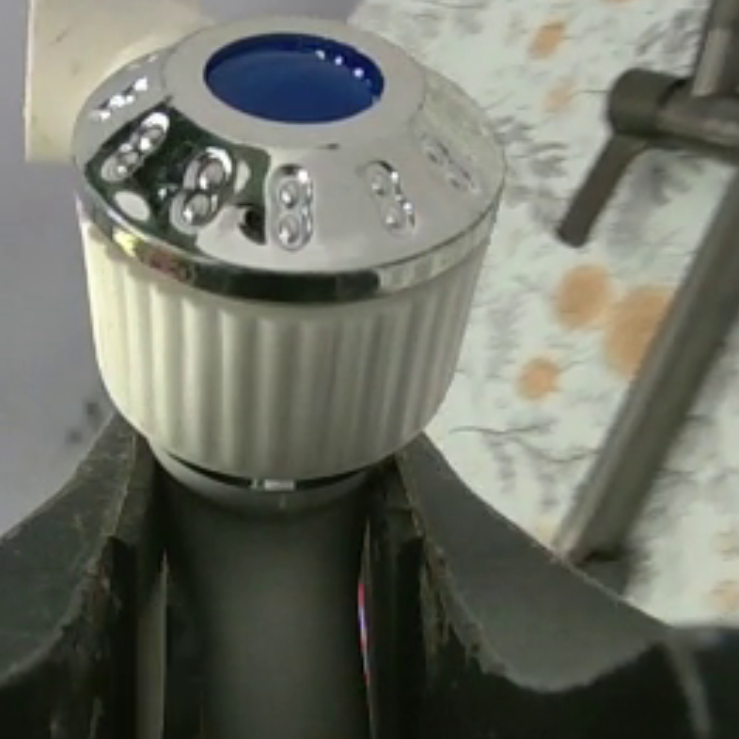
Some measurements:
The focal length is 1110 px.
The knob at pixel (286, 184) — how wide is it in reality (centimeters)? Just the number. 3.4
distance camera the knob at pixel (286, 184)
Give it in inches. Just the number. 3.5
